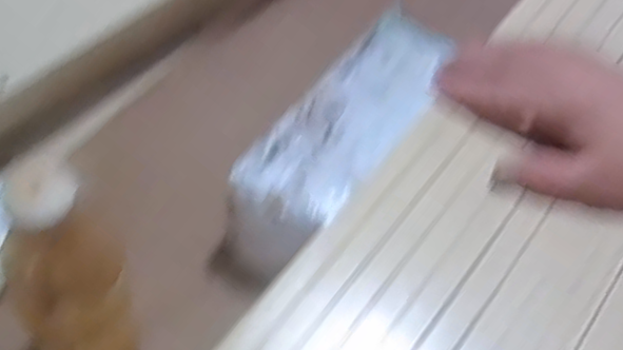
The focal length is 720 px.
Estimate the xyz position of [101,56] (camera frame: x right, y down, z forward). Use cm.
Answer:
(-17.5, -9.9, 58.9)

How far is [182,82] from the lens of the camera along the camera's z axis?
821 mm

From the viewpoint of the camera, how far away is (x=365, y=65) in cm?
57.8

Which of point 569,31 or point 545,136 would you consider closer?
point 545,136

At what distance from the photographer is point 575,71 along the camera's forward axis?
0.454m

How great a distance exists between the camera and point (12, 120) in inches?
21.71

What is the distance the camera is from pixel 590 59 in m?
0.471

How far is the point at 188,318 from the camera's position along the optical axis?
0.561 metres

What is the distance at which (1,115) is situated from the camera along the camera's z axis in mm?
544

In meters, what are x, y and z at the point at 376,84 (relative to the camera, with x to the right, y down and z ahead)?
(0.048, -0.068, 0.563)

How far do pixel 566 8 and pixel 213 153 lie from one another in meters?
0.455

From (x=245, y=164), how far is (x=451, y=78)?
0.158 m

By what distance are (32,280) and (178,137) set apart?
48.2 centimetres

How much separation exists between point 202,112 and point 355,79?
31.4cm

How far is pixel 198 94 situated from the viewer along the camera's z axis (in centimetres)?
82.5

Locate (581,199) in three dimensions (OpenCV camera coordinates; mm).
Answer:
(147, 14, 418)

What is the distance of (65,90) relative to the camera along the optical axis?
0.576 metres

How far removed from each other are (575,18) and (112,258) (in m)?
0.340

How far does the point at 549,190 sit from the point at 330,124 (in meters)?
0.172

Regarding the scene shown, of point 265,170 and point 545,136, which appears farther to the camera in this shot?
point 265,170
